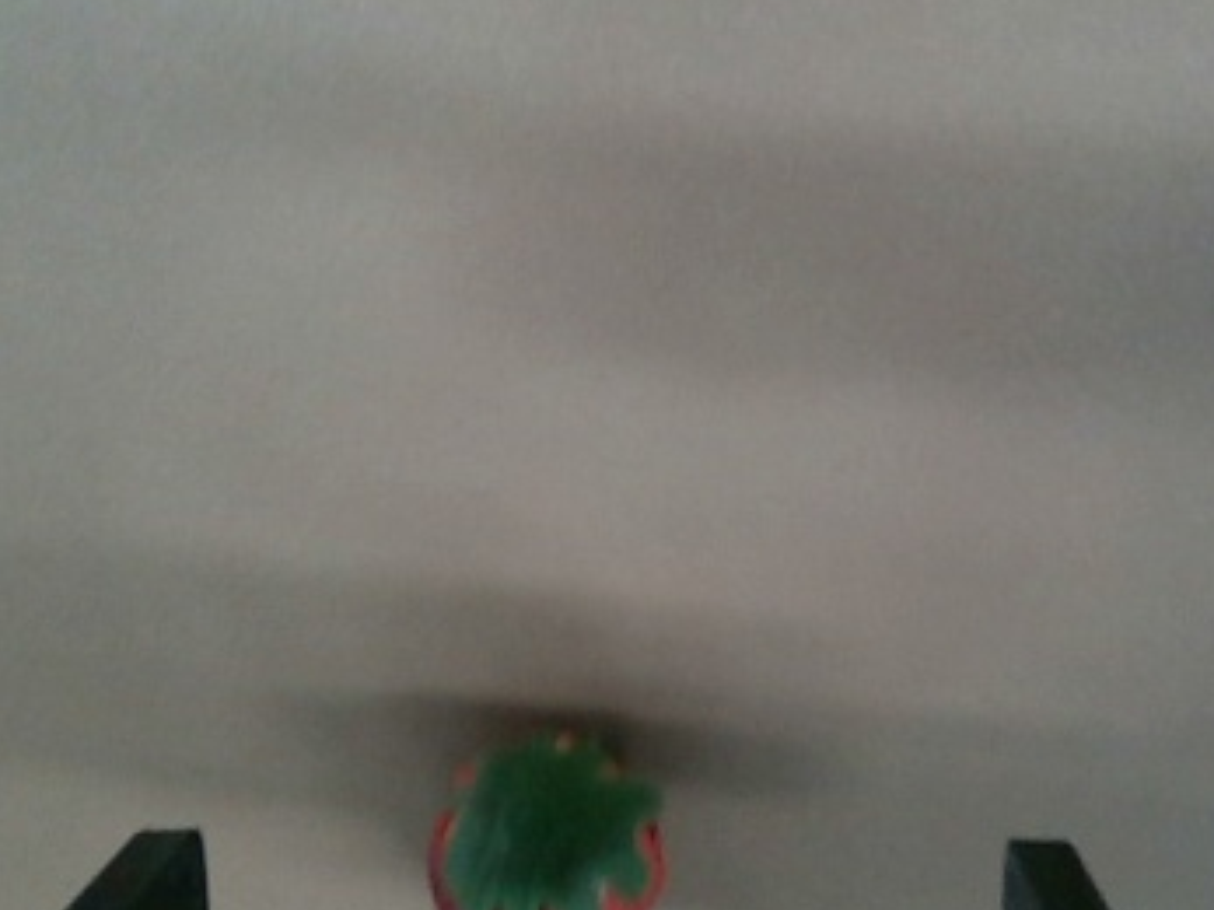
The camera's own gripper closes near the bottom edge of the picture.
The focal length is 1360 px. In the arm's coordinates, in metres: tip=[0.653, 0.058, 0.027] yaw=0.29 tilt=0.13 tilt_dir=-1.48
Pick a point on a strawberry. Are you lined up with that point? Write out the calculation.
Strawberry: pixel (547, 862)
Spot straight below the gripper: (623, 837)
Gap right in the image ≈ -0.010 m
Gap up in the image ≈ -0.001 m
Image right, in the arm's axes = (cos(yaw), sin(yaw)) = (cos(0.29), sin(0.29)) = (0.958, 0.286)
Image up, in the arm's axes = (-sin(yaw), cos(yaw)) = (-0.286, 0.958)
Move = gap right × image right + gap up × image up = -0.010 × (0.958, 0.286) + (-0.001) × (-0.286, 0.958) = (-0.009, -0.004) m
New position = tip + move = (0.653, 0.058) + (-0.009, -0.004) = (0.644, 0.054) m
Length of the move = √((-0.009)² + (-0.004)²) = 0.010 m
Lined up (within 0.02 m)? 0.010 < 0.02, so yes
